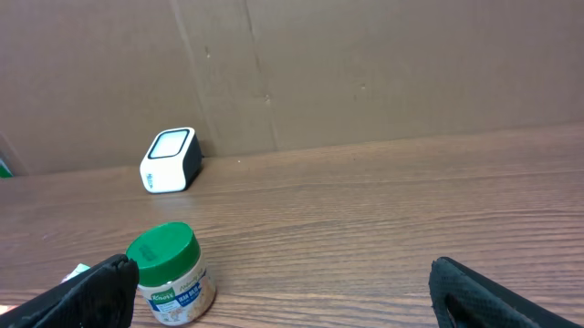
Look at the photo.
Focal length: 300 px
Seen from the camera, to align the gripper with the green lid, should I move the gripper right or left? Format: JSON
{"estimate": "left"}

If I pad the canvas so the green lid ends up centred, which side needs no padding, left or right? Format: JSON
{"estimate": "right"}

